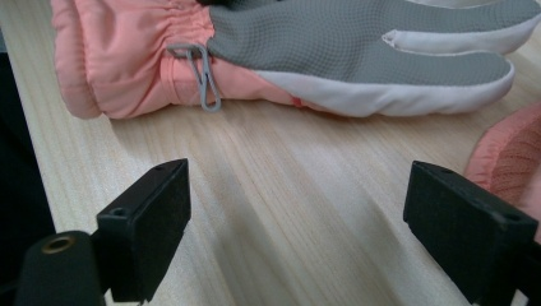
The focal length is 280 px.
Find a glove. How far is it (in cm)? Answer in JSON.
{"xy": [348, 58], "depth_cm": 11.6}
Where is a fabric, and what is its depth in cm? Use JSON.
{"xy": [504, 166], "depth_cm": 11.3}
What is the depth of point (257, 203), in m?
0.120
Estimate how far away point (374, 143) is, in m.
0.128
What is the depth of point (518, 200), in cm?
10.9
